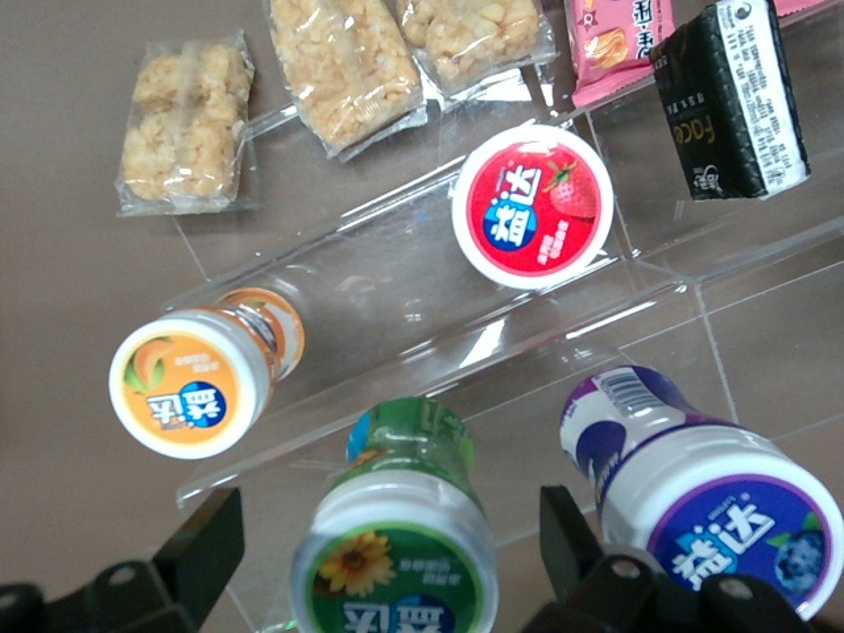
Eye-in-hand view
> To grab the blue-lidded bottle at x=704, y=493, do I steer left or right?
right
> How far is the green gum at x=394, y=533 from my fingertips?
about 3.0 centimeters
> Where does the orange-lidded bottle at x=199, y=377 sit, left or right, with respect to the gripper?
left
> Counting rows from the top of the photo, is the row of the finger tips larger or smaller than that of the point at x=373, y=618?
smaller
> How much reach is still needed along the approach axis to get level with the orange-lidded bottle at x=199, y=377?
about 3.2 centimeters
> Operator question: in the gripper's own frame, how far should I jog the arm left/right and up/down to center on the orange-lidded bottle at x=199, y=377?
7.3 centimeters left, 2.8 centimeters up
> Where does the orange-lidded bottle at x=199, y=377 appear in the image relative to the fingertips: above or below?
above
